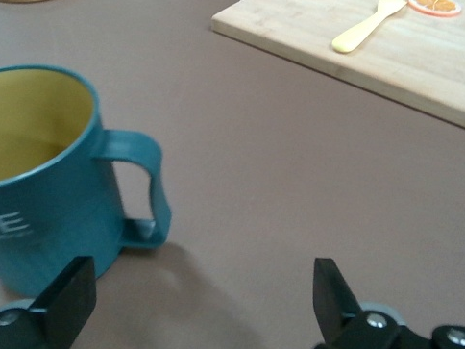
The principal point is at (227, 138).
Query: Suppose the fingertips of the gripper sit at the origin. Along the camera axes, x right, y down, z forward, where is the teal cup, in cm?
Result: (-11.1, -5.5, 4.8)
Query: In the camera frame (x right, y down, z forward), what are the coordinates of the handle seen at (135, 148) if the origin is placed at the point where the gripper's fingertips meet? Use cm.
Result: (-3.0, -5.8, 0.0)
